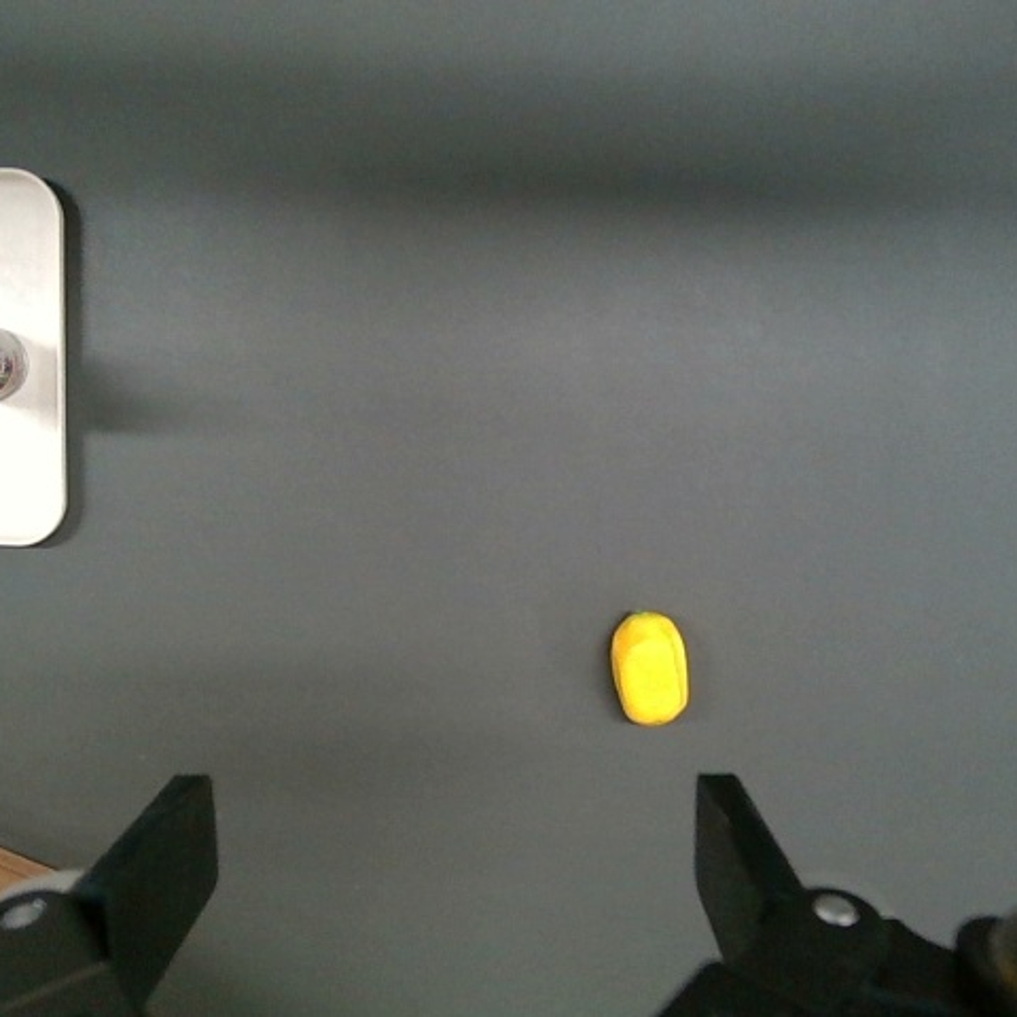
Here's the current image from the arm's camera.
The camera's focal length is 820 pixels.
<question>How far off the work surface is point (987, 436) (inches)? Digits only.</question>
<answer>0.0</answer>
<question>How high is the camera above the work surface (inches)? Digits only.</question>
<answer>23.1</answer>
